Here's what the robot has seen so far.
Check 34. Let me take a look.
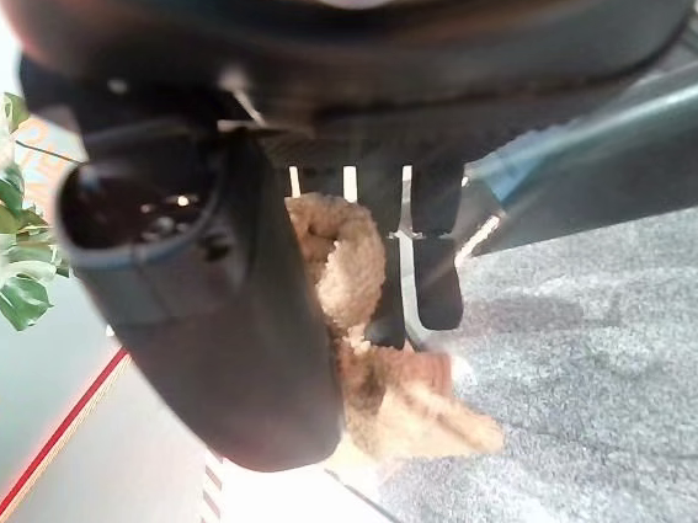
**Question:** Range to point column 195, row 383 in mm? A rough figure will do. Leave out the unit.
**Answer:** 64

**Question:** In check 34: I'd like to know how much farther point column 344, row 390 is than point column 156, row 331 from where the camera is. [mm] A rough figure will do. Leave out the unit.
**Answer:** 35

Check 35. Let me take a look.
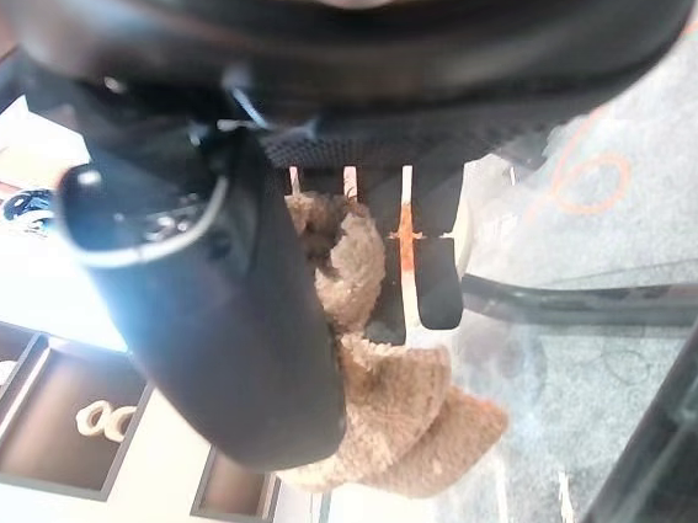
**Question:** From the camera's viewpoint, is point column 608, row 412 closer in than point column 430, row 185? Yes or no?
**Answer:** No

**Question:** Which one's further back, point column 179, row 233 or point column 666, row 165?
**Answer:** point column 666, row 165

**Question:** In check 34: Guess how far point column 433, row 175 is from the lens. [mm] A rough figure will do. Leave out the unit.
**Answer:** 97

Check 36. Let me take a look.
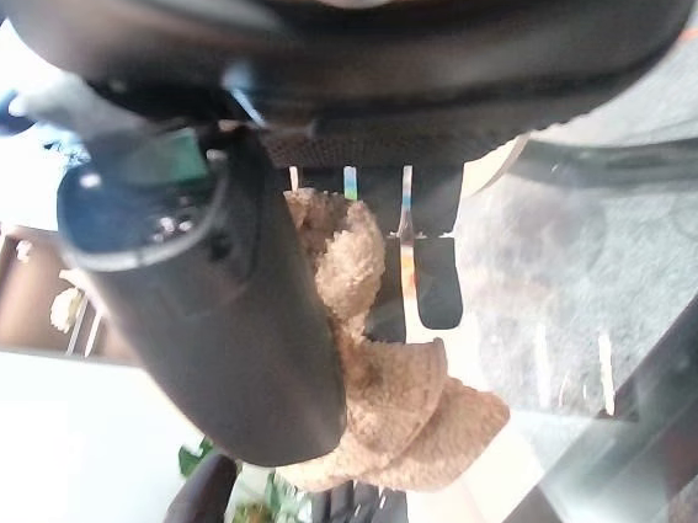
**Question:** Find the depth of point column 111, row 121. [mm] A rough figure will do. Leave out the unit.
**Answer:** 51

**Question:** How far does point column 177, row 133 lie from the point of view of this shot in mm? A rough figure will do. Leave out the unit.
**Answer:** 53

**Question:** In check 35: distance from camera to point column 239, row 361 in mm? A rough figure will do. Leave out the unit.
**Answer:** 61

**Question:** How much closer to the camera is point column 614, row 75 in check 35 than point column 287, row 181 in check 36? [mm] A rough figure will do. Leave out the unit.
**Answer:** 50

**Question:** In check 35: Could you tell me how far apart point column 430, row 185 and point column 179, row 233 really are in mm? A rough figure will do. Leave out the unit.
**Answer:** 75

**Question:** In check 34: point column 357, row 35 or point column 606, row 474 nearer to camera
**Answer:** point column 357, row 35

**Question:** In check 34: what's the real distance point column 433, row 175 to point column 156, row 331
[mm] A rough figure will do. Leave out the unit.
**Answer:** 73

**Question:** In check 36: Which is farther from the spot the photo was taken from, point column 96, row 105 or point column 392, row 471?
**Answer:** point column 392, row 471

